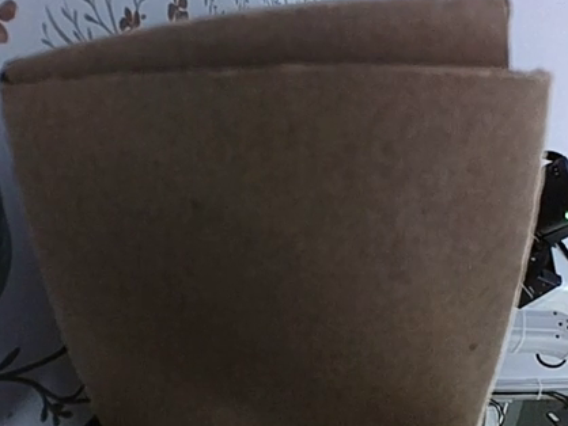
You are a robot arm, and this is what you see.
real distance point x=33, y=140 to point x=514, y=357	92.9 cm.
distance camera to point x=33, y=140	5.0 cm.
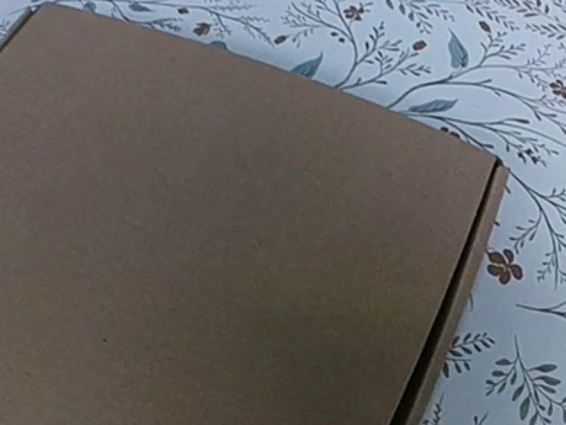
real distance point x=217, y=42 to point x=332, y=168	15.3 cm.
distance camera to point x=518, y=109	26.3 cm.
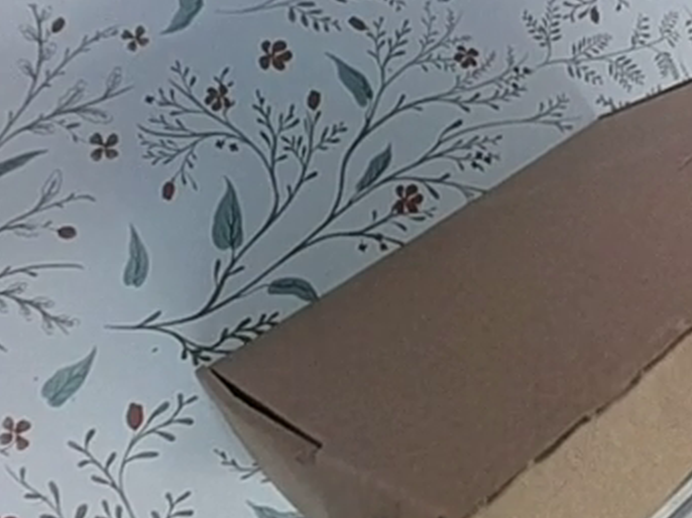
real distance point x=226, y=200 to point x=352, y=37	10.6 cm.
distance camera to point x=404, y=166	33.6 cm.
